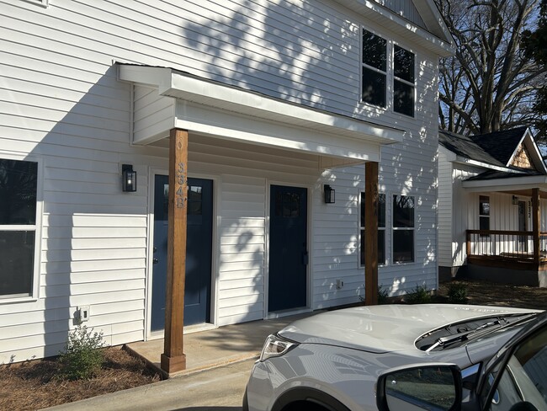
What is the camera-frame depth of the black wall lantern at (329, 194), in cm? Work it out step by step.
Edge pixels: (328, 184), (328, 203)
Real span across the line of sight ~ 35.8 cm
Span in the image = 203 - 184 = 19 px
Focal length ~ 430 px
Distance = focal length * real span / span in the image = 430 * 35.8 / 19 = 810.2 cm
